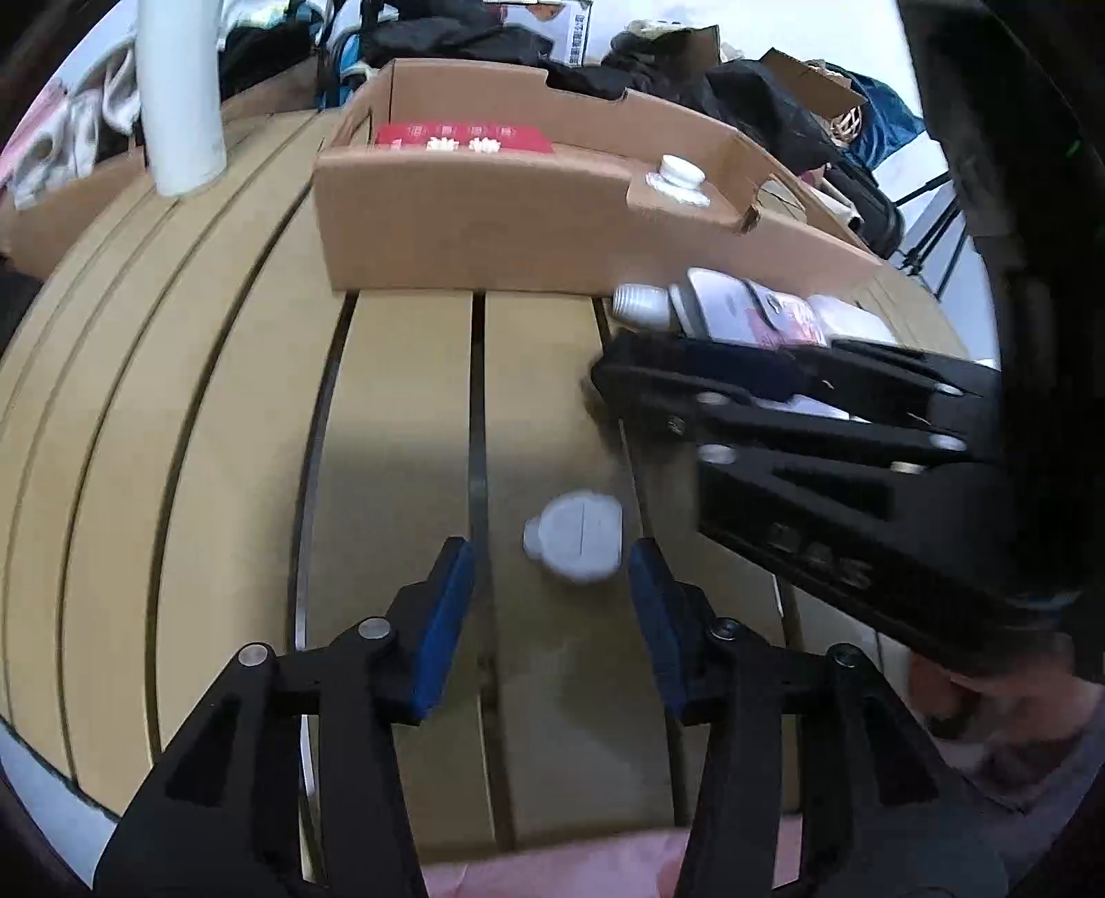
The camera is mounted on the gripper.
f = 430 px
Question: Quick one: is the small round white lid near (x=573, y=537) under 7.6 centimeters wide?
Answer: yep

Question: Find the real distance, not the image one, between the small round white lid near (x=573, y=537) and the cardboard box near (x=573, y=220).
Answer: 12.6 centimeters

Question: i need the depth for the small round white lid near (x=573, y=537)
Answer: 13.1 centimeters

Question: The cardboard box near (x=573, y=220) — depth?
Answer: 16.1 centimeters

